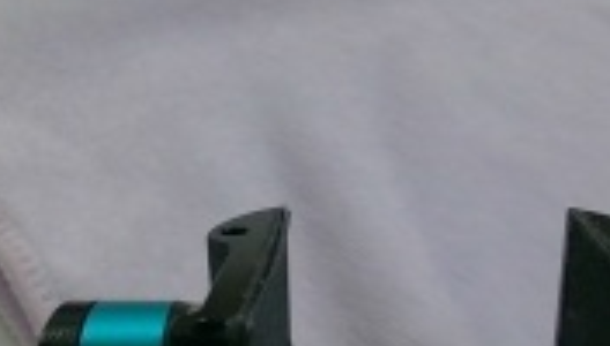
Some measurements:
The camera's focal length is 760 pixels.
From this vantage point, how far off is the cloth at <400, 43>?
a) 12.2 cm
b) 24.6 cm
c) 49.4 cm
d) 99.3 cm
b
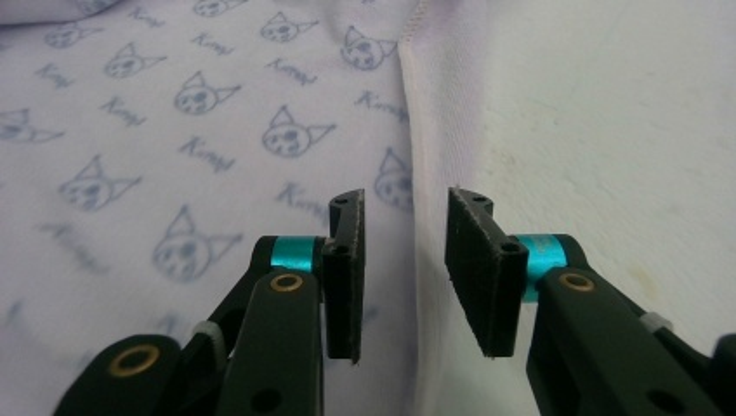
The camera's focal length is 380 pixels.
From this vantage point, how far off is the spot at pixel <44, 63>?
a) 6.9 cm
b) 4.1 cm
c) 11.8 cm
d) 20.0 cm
d
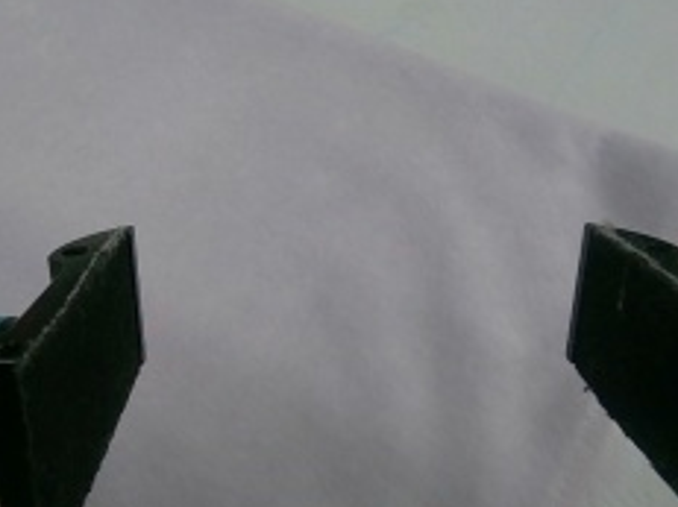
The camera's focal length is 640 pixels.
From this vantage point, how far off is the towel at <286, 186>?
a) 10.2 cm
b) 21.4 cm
b
